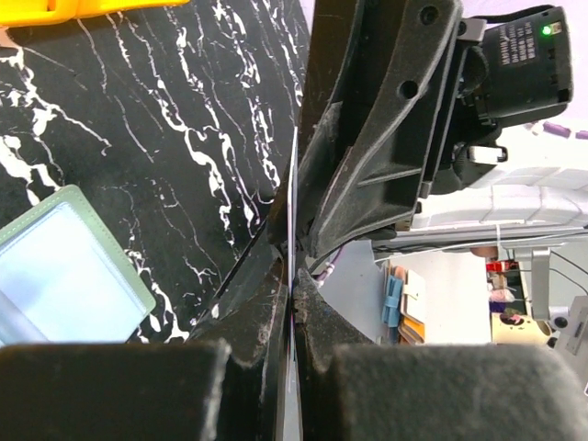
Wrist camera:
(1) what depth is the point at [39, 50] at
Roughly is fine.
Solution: It's roughly 9 in from the lens.
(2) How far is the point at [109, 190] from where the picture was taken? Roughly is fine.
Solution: Around 11 in.
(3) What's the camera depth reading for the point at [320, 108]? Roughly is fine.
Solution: Maybe 7 in.
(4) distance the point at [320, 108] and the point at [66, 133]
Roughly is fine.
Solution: I'd say 7 in.
